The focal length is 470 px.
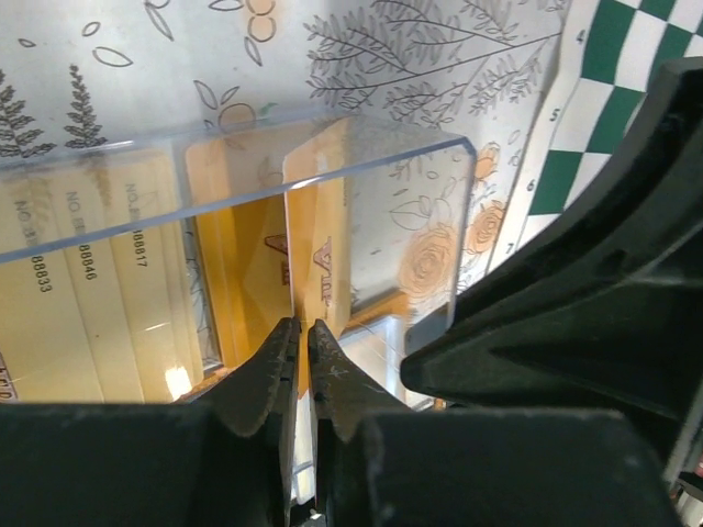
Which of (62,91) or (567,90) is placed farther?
(567,90)

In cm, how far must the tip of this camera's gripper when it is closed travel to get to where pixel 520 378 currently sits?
6.9

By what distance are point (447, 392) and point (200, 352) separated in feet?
0.279

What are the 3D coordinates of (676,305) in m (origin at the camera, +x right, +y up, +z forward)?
(0.080, -0.011, 0.124)

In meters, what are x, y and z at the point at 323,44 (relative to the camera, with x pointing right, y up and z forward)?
(-0.010, 0.074, 0.160)

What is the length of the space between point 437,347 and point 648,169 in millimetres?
77

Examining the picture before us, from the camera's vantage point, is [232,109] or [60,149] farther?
[232,109]

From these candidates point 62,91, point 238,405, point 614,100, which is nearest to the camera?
point 238,405

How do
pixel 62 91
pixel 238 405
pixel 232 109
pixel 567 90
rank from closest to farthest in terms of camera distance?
pixel 238 405 < pixel 62 91 < pixel 232 109 < pixel 567 90

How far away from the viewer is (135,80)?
0.129 m

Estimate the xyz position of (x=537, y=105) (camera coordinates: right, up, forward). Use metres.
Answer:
(0.092, 0.078, 0.244)

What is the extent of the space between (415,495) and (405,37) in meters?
0.179

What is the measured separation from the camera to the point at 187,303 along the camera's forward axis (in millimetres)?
148

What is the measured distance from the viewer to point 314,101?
0.167 metres

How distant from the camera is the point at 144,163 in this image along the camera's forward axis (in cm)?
12.6

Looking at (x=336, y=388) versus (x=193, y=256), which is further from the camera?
(x=193, y=256)

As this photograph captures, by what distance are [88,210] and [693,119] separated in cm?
15.4

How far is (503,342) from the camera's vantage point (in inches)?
5.67

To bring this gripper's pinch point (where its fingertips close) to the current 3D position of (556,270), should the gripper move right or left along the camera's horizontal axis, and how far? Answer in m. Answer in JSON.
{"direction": "right", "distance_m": 0.078}

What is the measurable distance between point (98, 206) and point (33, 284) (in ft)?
0.093

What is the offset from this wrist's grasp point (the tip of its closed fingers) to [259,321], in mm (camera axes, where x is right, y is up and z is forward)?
(-17, 0, 17)

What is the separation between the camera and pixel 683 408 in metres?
0.125

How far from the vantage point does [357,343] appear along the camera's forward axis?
22.2cm

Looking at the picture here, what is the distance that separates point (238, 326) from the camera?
16.4cm

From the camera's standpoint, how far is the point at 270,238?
0.152 metres

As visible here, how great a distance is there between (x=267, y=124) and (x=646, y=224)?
113 millimetres

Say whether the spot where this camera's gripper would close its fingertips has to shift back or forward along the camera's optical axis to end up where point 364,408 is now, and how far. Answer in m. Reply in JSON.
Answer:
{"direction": "back", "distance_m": 0.070}
